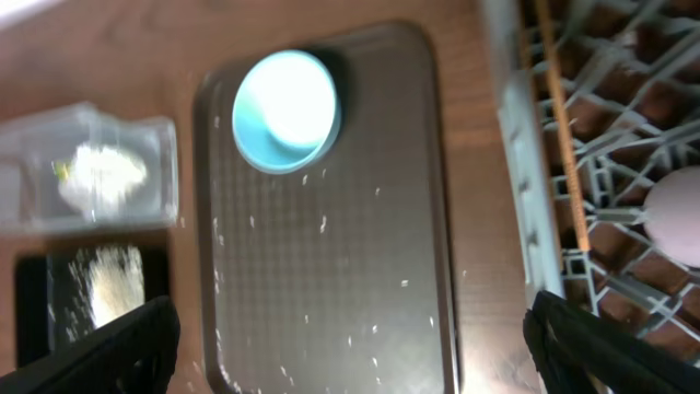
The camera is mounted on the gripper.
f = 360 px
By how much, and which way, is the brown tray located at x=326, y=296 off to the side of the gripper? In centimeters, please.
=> 2.4 cm left
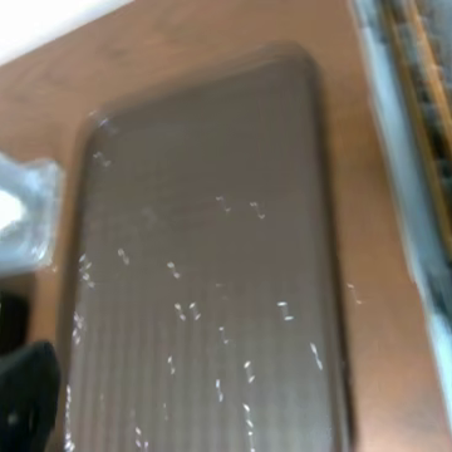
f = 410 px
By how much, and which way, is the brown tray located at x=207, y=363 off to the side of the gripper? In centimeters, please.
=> 4.0 cm left
